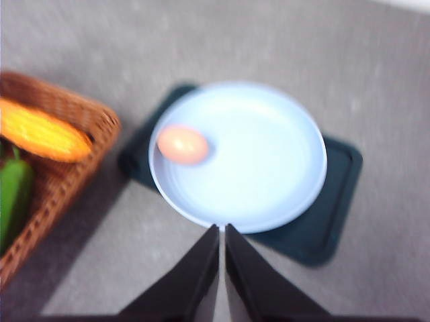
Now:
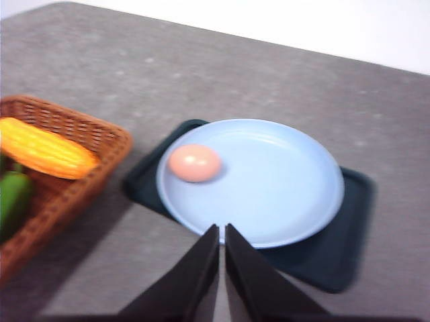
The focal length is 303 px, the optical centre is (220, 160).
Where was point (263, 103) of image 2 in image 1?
[257, 60]
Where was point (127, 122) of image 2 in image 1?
[117, 88]
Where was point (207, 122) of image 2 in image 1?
[197, 85]
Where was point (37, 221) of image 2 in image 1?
[40, 214]
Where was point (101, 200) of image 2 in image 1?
[99, 178]
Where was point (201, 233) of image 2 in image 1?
[192, 217]
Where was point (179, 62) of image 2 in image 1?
[168, 7]
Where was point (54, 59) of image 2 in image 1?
[34, 9]
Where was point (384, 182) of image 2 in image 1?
[373, 151]
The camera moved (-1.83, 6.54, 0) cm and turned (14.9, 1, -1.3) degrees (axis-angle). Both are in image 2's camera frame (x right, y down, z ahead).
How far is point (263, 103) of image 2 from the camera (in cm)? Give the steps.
Match in image 1: (257, 60)
Lens distortion: small
With the camera's turn undone = (257, 60) rotated by (-14.9, -1, 1.3) degrees = (251, 143)
Parallax in y = 143 − 103 = 40 px
Pixels from centre = 143 − 160 = -17 px
Depth = (focal length × move down − pixels from centre × move ahead) ÷ parallax = (303 × 6.54 − (-17) × 0) ÷ 40 = (1981.62 − 0) ÷ 40 = 1981.62 ÷ 40 = 49.5 cm
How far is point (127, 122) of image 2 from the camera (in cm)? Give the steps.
Match in image 1: (117, 88)
Lens distortion: small
With the camera's turn undone = (117, 88) rotated by (-14.9, -1, 1.3) degrees = (115, 166)
Parallax in y = 166 − 122 = 44 px
Pixels from centre = 166 − 160 = 6 px
Depth = (focal length × move down − pixels from centre × move ahead) ÷ parallax = (303 × 6.54 − 6 × 0) ÷ 44 = (1981.62 − 0) ÷ 44 = 1981.62 ÷ 44 = 45.0 cm
